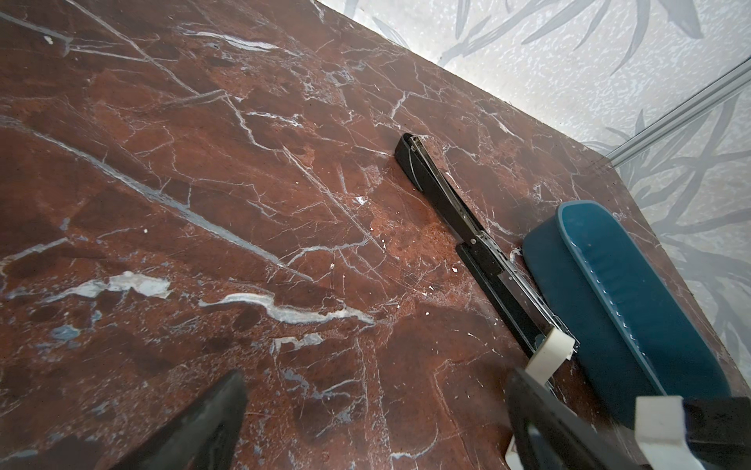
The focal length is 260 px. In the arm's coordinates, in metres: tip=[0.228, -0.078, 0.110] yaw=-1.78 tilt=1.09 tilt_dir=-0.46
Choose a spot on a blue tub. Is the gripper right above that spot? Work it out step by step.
Blue tub: at (569, 265)
Where the gripper would land: (304, 399)
Offset right in the image ≈ 0.258 m
Offset up in the image ≈ 0.116 m
Image right, in the arm's axes = (cos(yaw), sin(yaw)) = (cos(-1.78), sin(-1.78)) = (-0.208, -0.978)
Image up, in the arm's axes = (-sin(yaw), cos(yaw)) = (0.978, -0.208)
Move = offset right × image right + offset up × image up = 0.258 × (-0.208, -0.978) + 0.116 × (0.978, -0.208) = (0.060, -0.276) m
Target = tip + move = (0.228, -0.078) + (0.060, -0.276) = (0.288, -0.354) m
Length of the move = √(0.060² + (-0.276)²) = 0.282 m
Lined up (within 0.02 m)? 0.282 ≥ 0.02, so no
